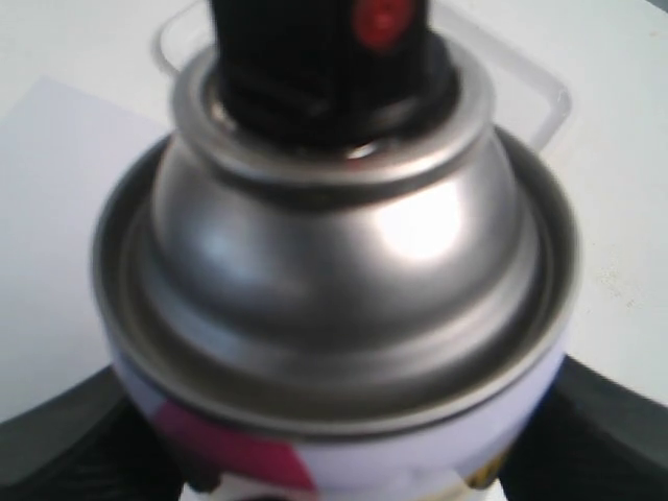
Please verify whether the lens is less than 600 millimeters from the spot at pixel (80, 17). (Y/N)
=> Y
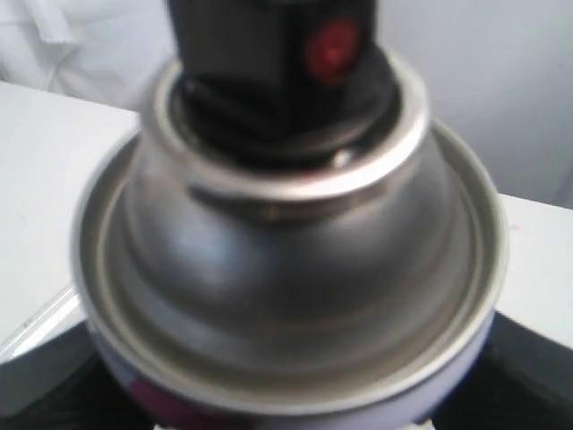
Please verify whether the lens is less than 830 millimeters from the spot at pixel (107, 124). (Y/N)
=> Y
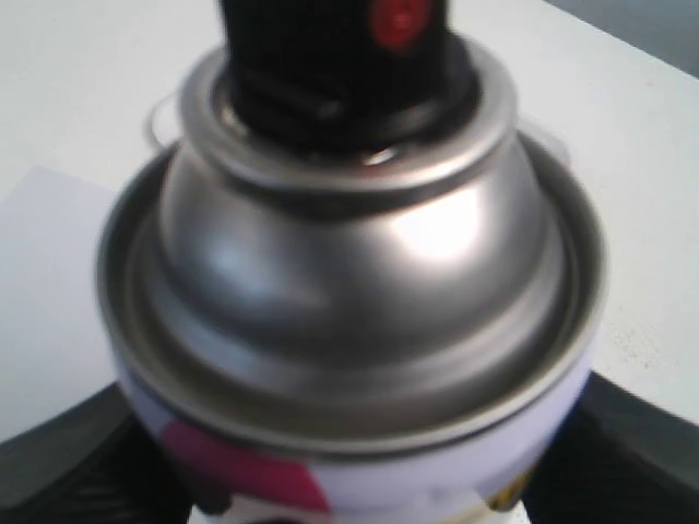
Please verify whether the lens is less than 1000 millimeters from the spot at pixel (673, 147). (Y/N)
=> Y
